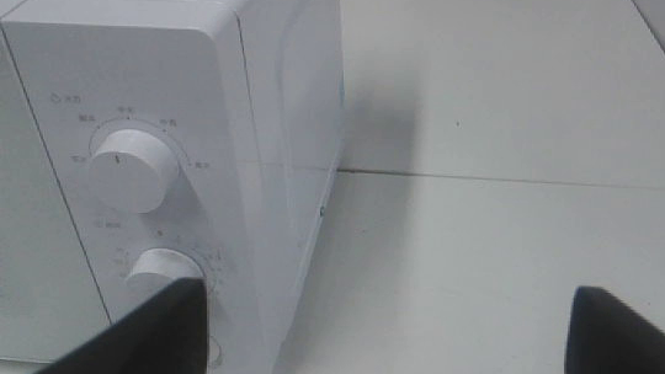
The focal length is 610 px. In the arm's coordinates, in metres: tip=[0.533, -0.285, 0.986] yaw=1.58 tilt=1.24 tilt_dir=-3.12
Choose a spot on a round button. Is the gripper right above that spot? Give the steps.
Round button: pixel (132, 170)
Going straight down, the gripper lands: below the image
Gap right in the image ≈ -0.117 m
Gap up in the image ≈ 0.142 m
Image right, in the arm's axes = (cos(yaw), sin(yaw)) = (cos(1.58), sin(1.58)) = (-0.009, 1.000)
Image up, in the arm's axes = (-sin(yaw), cos(yaw)) = (-1.000, -0.009)
Move = gap right · image right + gap up · image up = -0.117 · (-0.009, 1.000) + 0.142 · (-1.000, -0.009) = (-0.141, -0.118) m
Goal = tip + move = (0.533, -0.285) + (-0.141, -0.118) = (0.392, -0.403) m
Length of the move = √((-0.141)² + (-0.118)²) = 0.184 m
Lined up (within 0.02 m)? 0.184 ≥ 0.02, so no
